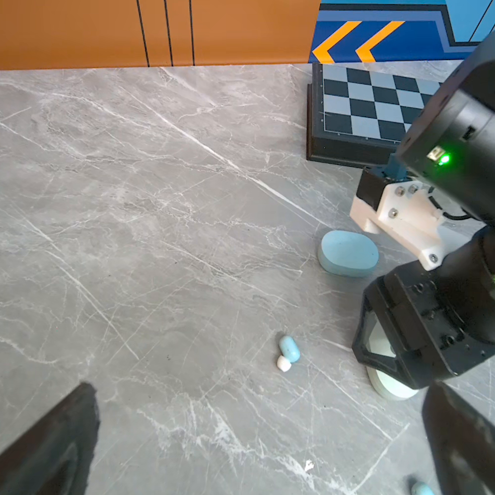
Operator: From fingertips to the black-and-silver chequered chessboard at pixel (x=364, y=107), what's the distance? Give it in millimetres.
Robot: Around 426 millimetres, I'd say.
